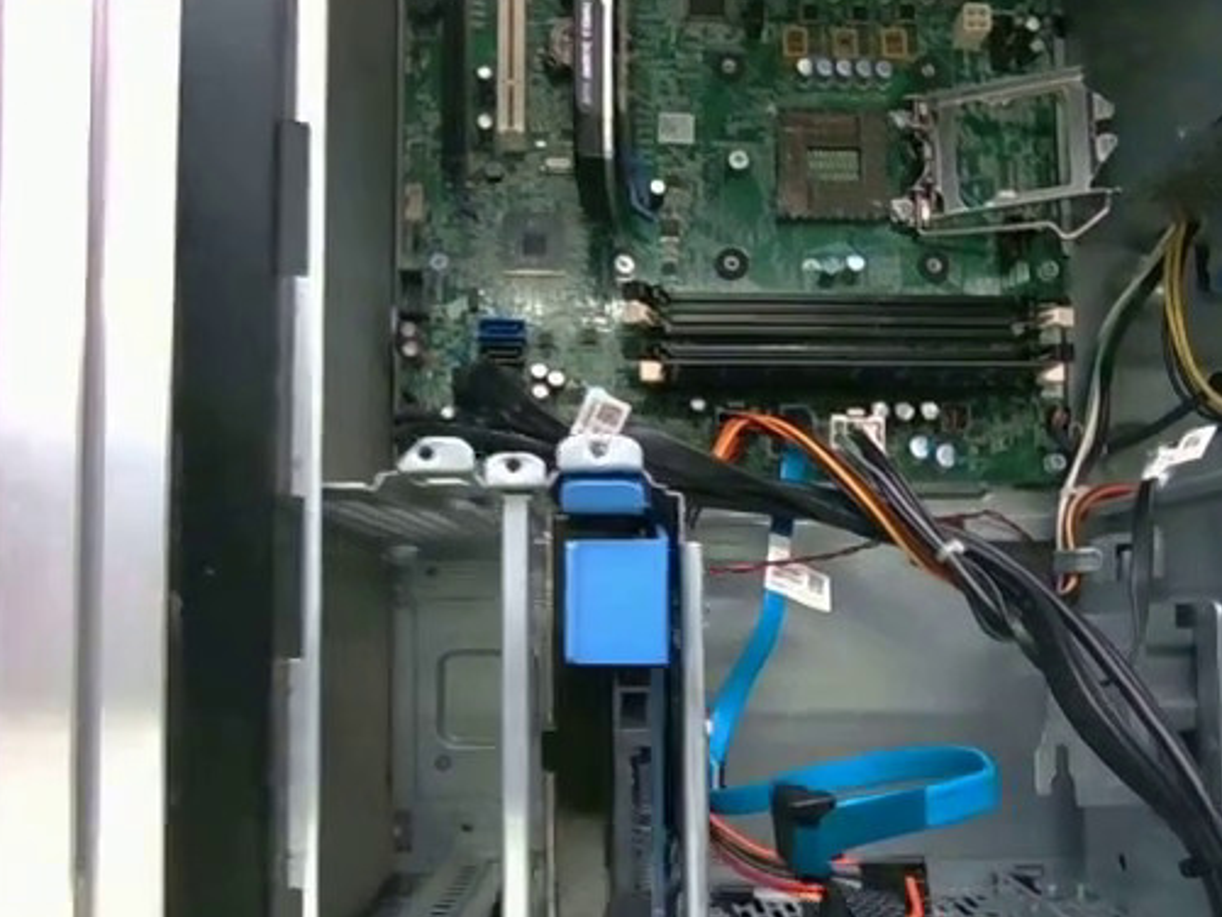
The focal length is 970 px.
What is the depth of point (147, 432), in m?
0.35
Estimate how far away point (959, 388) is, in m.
0.35
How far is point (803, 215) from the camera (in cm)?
35.2
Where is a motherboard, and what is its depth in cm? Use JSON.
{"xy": [708, 191], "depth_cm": 35.3}
